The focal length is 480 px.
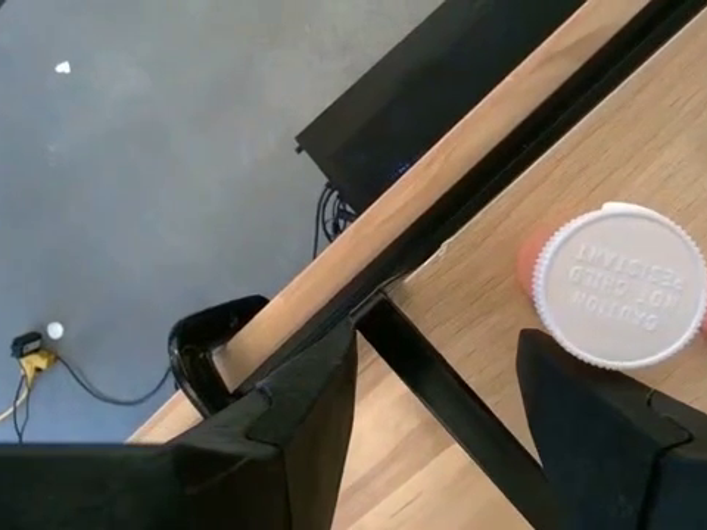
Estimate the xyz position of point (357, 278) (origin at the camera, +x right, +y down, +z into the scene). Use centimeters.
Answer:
(0.3, 0.8, 28.8)

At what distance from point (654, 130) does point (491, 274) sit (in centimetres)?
5.8

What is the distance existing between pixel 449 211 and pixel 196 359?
166 mm

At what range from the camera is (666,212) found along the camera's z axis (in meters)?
0.119

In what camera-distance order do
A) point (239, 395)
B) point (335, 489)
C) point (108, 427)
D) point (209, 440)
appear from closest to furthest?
point (209, 440)
point (335, 489)
point (239, 395)
point (108, 427)

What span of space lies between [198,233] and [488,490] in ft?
3.493

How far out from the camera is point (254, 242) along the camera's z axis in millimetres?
1180

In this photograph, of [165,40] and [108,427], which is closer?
[165,40]

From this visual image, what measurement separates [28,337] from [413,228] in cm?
143.0

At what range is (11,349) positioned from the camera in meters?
1.393

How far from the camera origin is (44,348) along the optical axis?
1.358 m

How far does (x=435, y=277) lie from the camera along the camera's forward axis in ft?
0.448

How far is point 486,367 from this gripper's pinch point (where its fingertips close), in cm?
3.3

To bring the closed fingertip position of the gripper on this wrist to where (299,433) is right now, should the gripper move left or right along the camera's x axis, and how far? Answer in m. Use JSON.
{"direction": "left", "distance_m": 0.028}

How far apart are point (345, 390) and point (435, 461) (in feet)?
0.738

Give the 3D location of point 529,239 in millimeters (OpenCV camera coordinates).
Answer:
(48, -7, 127)

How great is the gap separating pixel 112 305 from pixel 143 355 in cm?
15.3

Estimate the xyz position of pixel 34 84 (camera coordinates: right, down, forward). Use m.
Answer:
(-0.813, -0.463, 1.308)

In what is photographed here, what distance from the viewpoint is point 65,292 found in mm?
1330

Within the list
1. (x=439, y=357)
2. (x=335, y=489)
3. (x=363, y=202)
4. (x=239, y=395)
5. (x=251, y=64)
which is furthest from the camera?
(x=251, y=64)

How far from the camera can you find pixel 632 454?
61 mm

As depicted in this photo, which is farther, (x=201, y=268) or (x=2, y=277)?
(x=2, y=277)

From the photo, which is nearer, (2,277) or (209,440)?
(209,440)

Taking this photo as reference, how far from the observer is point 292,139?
1.139 meters

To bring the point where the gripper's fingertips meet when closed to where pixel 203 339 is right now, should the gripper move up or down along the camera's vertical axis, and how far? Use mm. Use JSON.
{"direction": "down", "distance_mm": 24}

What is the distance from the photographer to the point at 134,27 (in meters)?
1.220

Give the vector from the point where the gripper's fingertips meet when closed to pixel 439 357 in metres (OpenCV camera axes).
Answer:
(0.004, 0.007, 0.029)
